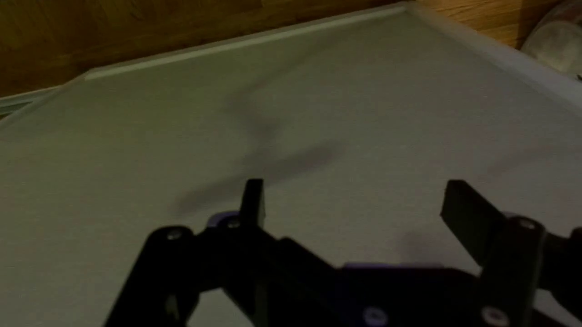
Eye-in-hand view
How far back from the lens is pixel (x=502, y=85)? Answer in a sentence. The depth is 546 millimeters.
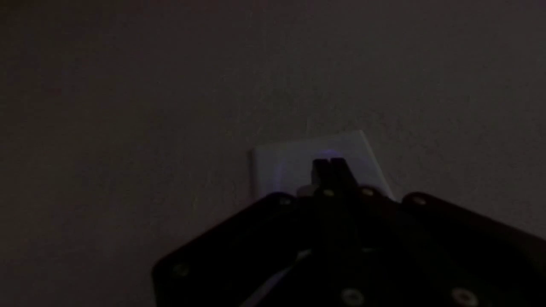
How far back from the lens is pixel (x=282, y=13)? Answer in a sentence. The depth is 354 millimeters.
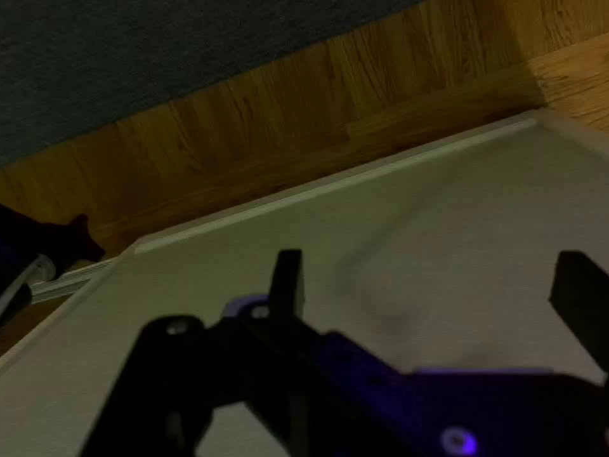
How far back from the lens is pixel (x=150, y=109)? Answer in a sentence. The depth is 1428 millimeters.
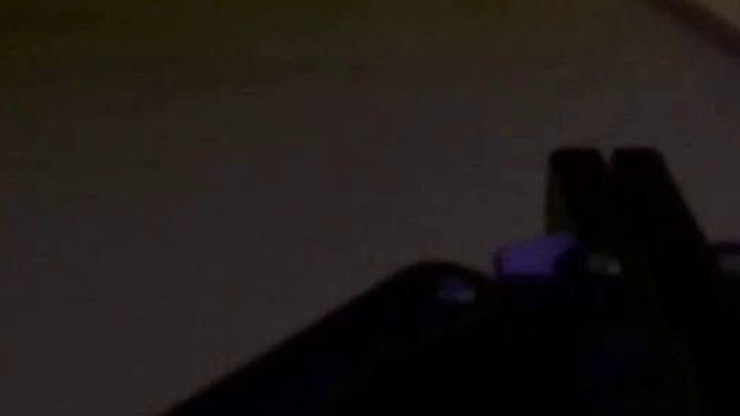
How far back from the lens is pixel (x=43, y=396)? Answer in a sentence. The depth is 404 millimeters.
